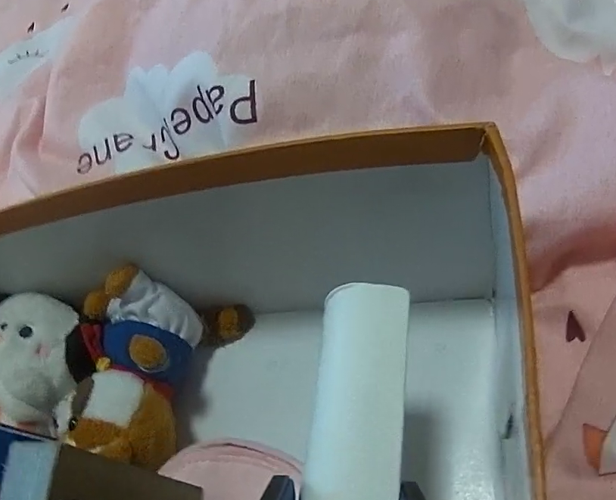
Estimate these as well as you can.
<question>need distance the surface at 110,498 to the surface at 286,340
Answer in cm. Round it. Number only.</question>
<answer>15</answer>
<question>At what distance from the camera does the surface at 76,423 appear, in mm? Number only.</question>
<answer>230</answer>
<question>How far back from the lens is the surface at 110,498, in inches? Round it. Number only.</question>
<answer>6</answer>
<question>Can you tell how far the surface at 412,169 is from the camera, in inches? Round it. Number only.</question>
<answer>8</answer>
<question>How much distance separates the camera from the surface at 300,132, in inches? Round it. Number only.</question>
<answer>12</answer>
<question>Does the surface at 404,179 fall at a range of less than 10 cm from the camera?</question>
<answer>no</answer>
